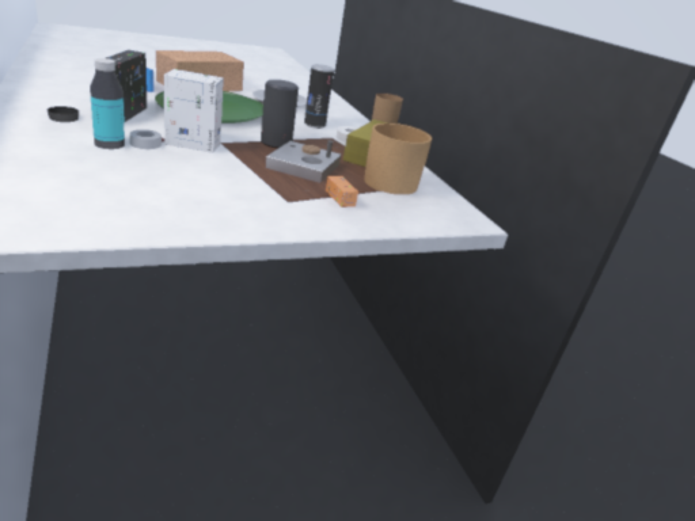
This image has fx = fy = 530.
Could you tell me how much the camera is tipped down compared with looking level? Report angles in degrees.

30°.

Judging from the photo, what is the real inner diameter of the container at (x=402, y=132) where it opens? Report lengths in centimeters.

10.0 cm.

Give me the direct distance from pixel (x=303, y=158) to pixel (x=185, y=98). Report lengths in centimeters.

23.1 cm.

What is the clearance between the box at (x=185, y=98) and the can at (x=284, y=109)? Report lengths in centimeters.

8.4 cm.

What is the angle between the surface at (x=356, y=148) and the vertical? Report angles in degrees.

0°.

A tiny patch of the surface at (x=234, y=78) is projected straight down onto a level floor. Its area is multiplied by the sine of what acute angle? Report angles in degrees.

0°.

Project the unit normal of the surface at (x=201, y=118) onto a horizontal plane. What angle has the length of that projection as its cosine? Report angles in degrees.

0°.

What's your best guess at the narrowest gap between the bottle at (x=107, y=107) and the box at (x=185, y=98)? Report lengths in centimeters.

6.8 cm.

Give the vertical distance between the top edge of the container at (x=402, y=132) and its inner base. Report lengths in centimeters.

9.5 cm.

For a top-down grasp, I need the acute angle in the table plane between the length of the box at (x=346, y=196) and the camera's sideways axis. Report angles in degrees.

65°.

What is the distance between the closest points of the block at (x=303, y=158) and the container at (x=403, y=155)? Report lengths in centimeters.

5.9 cm.

